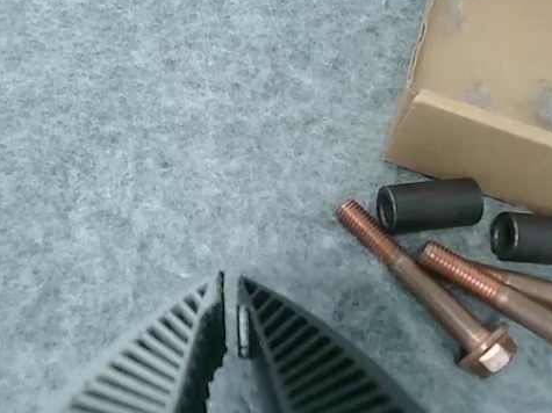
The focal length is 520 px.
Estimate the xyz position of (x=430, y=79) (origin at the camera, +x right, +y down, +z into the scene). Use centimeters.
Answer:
(6.8, -5.6, 23.1)

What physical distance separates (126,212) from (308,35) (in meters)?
0.12

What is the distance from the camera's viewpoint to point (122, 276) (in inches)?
6.94

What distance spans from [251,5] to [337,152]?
97 millimetres

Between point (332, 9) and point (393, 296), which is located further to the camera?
point (332, 9)

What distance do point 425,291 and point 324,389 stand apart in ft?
0.29

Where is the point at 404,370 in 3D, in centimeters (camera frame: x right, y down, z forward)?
(4.1, 5.2, 16.5)

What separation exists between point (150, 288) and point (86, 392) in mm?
86

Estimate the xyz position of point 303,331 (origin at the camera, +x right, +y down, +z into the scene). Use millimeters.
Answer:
(6, 26, 108)

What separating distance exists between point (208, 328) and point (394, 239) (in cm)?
9.1

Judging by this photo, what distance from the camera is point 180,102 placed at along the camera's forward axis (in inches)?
8.55

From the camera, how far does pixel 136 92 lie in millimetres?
219

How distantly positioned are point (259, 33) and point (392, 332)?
0.490 feet

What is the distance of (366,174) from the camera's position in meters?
0.20

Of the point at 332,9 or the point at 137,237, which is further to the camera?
the point at 332,9

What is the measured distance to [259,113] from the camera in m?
0.22

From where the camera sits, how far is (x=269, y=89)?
8.81 inches

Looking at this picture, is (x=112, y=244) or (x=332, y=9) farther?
(x=332, y=9)

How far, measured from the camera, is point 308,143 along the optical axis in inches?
8.21

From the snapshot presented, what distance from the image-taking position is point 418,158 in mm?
191

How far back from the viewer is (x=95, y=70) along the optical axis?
22.5 centimetres
